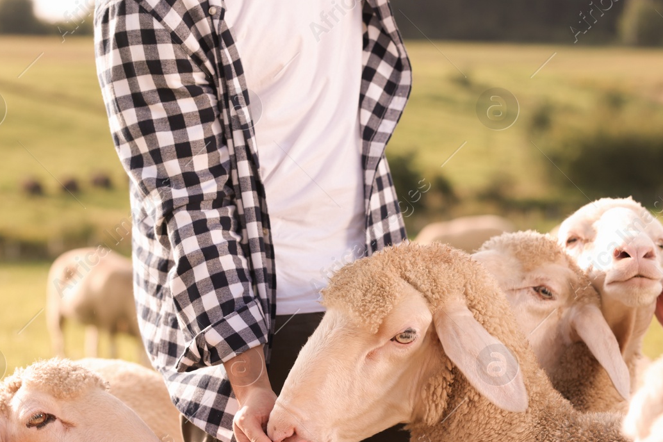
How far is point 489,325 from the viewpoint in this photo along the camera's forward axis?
274 centimetres

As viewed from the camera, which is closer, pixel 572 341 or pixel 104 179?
pixel 572 341

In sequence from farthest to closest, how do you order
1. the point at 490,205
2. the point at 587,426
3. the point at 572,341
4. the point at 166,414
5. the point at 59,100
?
the point at 59,100 → the point at 490,205 → the point at 166,414 → the point at 572,341 → the point at 587,426

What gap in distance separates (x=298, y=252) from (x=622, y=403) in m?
1.46

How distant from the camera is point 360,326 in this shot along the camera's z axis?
101 inches

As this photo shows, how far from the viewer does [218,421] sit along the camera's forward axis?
280 centimetres

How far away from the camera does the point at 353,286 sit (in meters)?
2.61

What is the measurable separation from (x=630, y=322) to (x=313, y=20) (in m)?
1.69

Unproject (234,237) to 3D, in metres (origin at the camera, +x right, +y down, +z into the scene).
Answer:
(-0.31, 0.05, 2.79)

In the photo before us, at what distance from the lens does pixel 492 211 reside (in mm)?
39939

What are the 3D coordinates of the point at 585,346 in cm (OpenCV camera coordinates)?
(100, 49, 333)

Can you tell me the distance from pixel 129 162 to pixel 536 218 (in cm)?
3526

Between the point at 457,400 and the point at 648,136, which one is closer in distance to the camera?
the point at 457,400

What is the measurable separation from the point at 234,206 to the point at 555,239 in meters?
1.36

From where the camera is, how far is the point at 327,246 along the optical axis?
119 inches

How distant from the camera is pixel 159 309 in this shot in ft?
9.69

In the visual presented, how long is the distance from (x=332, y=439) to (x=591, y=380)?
130cm

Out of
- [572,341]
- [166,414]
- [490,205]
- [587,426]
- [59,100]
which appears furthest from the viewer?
[59,100]

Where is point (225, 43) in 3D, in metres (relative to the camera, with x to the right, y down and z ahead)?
(-0.34, -0.57, 2.79)

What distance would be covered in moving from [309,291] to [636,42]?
5953 cm

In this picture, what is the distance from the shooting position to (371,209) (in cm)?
310

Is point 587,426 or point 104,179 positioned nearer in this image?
point 587,426

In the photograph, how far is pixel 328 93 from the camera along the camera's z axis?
3038 mm
